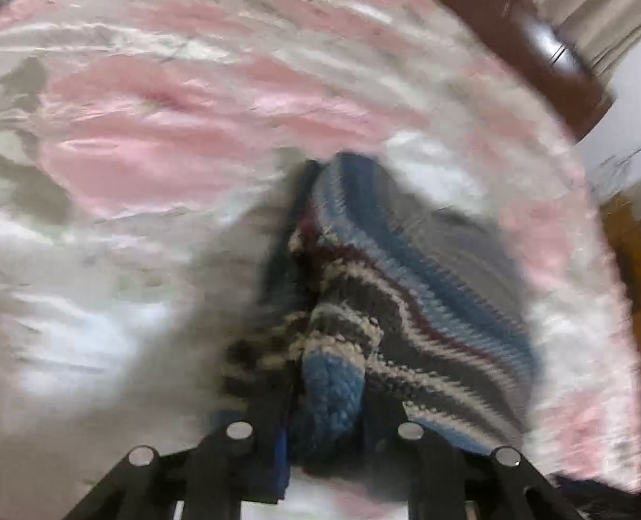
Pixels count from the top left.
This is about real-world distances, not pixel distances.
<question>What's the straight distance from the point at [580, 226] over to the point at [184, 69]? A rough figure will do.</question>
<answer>It comes to 1108 millimeters.</answer>
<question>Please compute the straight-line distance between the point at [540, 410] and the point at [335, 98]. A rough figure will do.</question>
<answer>I get 487 millimeters.</answer>
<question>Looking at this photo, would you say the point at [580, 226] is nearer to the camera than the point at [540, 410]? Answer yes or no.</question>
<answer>no</answer>
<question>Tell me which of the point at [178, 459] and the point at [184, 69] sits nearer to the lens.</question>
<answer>The point at [178, 459] is nearer.</answer>
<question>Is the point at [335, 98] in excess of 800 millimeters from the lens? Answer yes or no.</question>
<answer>no</answer>
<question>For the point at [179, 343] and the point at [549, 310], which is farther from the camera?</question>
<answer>Farther: the point at [549, 310]</answer>
